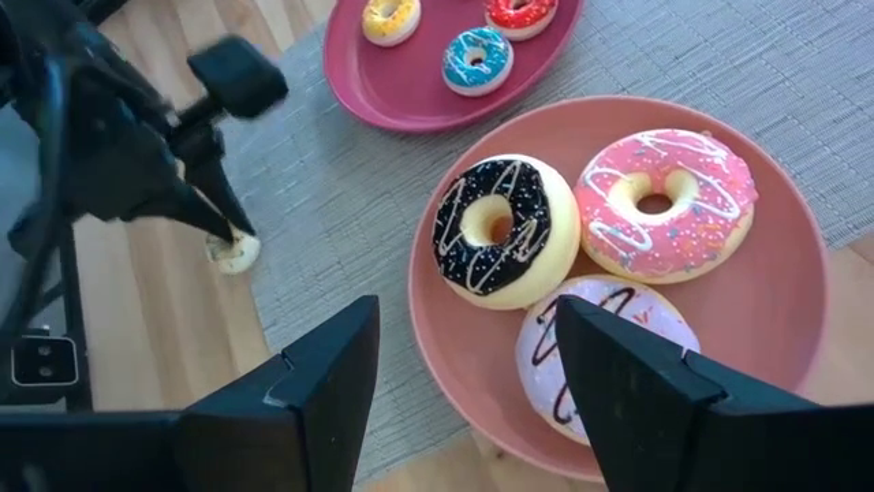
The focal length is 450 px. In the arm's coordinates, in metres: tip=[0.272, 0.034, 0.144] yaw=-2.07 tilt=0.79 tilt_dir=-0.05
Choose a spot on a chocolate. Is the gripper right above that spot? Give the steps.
Chocolate: pixel (504, 231)
Spot straight below the gripper: (568, 365)
Error right in the image: about -0.020 m
Error up in the image: about 0.066 m
Image right, in the arm's axes = (cos(yaw), sin(yaw)) = (cos(-2.07), sin(-2.07)) = (-0.479, -0.878)
Image up, in the arm's axes = (-sin(yaw), cos(yaw)) = (0.878, -0.479)
Move = error right * image right + error up * image up = -0.020 * (-0.479, -0.878) + 0.066 * (0.878, -0.479) = (0.068, -0.014) m
Target = tip + move = (0.272, 0.034) + (0.068, -0.014) = (0.340, 0.020) m
Length of the move = sqrt(0.068^2 + (-0.014)^2) = 0.069 m
Lined up (within 0.02 m)? 0.069 >= 0.02, so no
